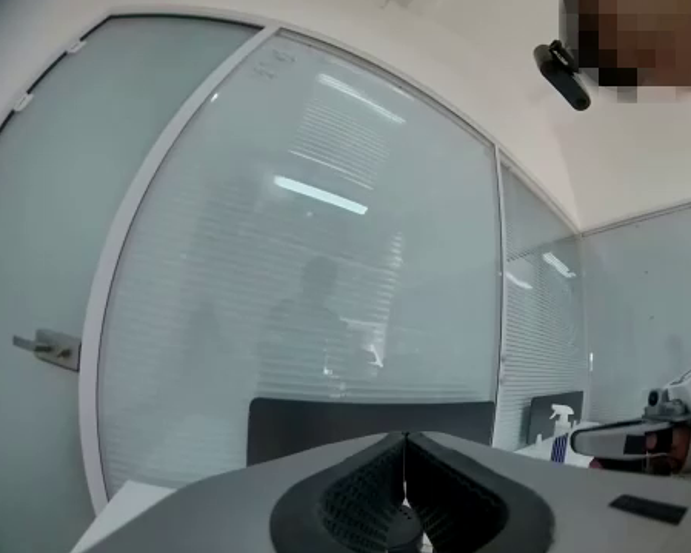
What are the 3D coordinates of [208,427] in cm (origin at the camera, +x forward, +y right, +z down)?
(45.0, -33.4, 32.4)

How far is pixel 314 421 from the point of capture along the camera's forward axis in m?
0.492

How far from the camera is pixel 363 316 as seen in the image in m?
0.634

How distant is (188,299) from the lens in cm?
51.9

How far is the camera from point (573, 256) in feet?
4.208

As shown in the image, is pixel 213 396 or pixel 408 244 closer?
pixel 213 396

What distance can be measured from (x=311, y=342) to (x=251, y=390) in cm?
18.3

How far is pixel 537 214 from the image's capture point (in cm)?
115.9

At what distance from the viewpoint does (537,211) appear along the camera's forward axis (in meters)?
1.167

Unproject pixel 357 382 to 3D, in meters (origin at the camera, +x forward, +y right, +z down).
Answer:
(0.579, 0.025, 0.282)

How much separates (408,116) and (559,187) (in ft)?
5.157

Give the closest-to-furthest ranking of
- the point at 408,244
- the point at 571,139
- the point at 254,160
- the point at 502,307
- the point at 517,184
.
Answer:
the point at 254,160, the point at 408,244, the point at 502,307, the point at 517,184, the point at 571,139

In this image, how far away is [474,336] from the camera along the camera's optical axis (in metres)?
0.745

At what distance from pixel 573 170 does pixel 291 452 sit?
3.029 meters

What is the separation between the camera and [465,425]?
60.1 cm

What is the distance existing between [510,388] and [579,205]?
2.012 m

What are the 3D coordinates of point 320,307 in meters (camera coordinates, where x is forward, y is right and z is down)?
(0.606, -0.065, 0.078)

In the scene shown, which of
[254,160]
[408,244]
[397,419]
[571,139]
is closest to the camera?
[397,419]

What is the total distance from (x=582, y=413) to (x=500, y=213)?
1596 mm

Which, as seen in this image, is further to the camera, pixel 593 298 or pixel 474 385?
pixel 593 298

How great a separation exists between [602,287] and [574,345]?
0.655 meters

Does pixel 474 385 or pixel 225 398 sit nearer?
pixel 225 398

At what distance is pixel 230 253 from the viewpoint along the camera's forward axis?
0.575m
